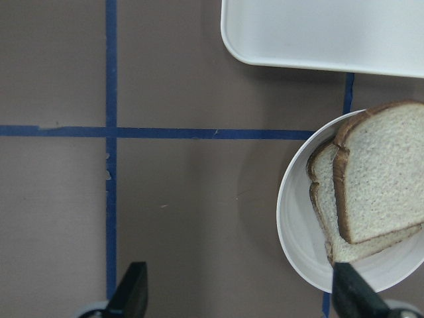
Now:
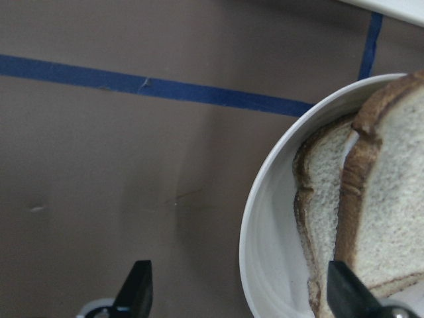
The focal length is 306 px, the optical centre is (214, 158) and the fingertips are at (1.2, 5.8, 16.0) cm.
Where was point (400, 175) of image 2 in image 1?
[366, 168]
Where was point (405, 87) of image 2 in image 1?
[358, 120]
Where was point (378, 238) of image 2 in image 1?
[361, 207]
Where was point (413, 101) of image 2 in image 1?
[364, 126]
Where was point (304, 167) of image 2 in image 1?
[311, 170]
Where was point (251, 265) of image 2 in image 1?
[285, 233]
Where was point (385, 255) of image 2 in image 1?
[369, 219]
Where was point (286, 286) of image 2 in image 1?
[310, 247]
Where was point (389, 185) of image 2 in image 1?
[360, 174]
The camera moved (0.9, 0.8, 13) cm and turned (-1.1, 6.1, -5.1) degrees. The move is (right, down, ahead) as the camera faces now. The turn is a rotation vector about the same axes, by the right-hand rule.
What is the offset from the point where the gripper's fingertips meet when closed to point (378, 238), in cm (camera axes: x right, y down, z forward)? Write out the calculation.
In image 1: (361, 207)
Lens distortion: small
With the camera's turn undone = (361, 207) rotated by (1.1, -6.1, 5.1) degrees = (318, 210)
Disparity in x = 318 − 378 = -60 px
Pixels from centre = 318 − 214 = 104 px
Depth = (focal length × move right − pixels from centre × move ahead) ÷ disparity = (306 × 0.9 − 104 × 13) ÷ (-60) = (275.4 − 1352) ÷ (-60) = -1076.6 ÷ (-60) = 17.9 cm
Right of the camera = (x − centre x) × depth ÷ focal length = (378 − 214) × 17.9 ÷ 306 = 9.6 cm
Down from the camera = (y − centre y) × depth ÷ focal length = (238 − 158) × 17.9 ÷ 306 = 4.7 cm
Offset = (right, down, depth) − fingertips = (9.6, 4.7, 17.9) − (1.2, 5.8, 16.0) = (8.4, -1.1, 1.9) cm
Between the fingers? no
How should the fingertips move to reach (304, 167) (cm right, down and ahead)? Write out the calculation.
In image 1: (311, 170)
Lens distortion: small
With the camera's turn undone = (311, 170) rotated by (1.1, -6.1, 5.1) degrees = (275, 171)
Disparity in x = 275 − 304 = -29 px
Pixels from centre = 275 − 214 = 61 px
Depth = (focal length × move right − pixels from centre × move ahead) ÷ disparity = (306 × 0.9 − 61 × 13) ÷ (-29) = (275.4 − 793) ÷ (-29) = -517.6 ÷ (-29) = 17.8 cm
Right of the camera = (x − centre x) × depth ÷ focal length = (304 − 214) × 17.8 ÷ 306 = 5.2 cm
Down from the camera = (y − centre y) × depth ÷ focal length = (167 − 158) × 17.8 ÷ 306 = 0.5 cm
Offset = (right, down, depth) − fingertips = (5.2, 0.5, 17.8) − (1.2, 5.8, 16.0) = (4.0, -5.3, 1.8) cm
Between the fingers? no
